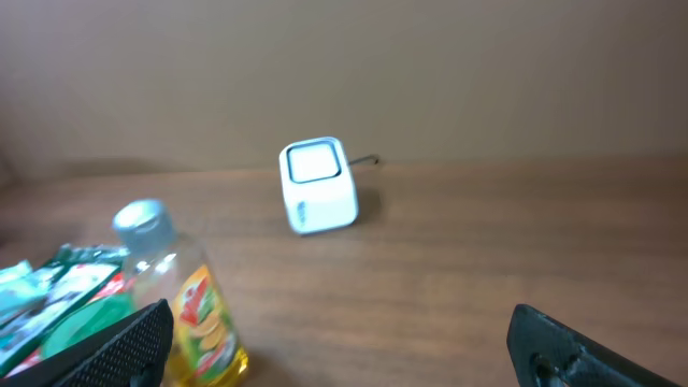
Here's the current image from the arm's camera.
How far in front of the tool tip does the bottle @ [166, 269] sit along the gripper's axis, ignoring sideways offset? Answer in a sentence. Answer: Measured along the approach axis, the fingertips are short of the bottle @ [166, 269] by 11 cm.
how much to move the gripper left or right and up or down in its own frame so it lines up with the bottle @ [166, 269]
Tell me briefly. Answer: You'd move 11 cm left and 7 cm down.
